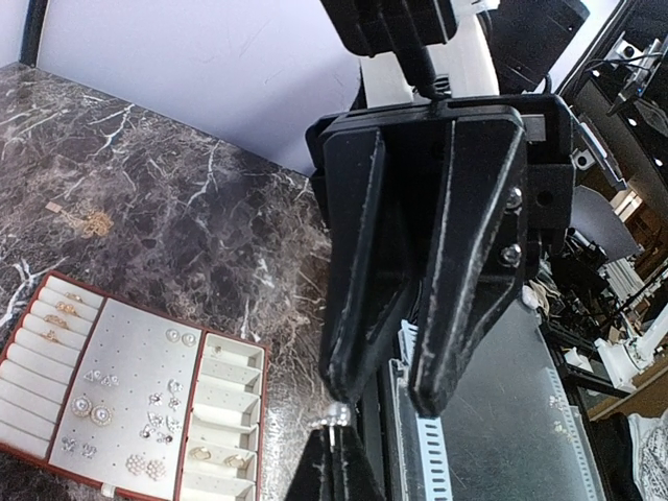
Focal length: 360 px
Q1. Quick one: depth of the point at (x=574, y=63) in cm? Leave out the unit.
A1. 55.4

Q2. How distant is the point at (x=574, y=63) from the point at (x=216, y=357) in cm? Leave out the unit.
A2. 83.0

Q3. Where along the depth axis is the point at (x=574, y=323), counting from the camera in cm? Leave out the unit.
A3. 282.3

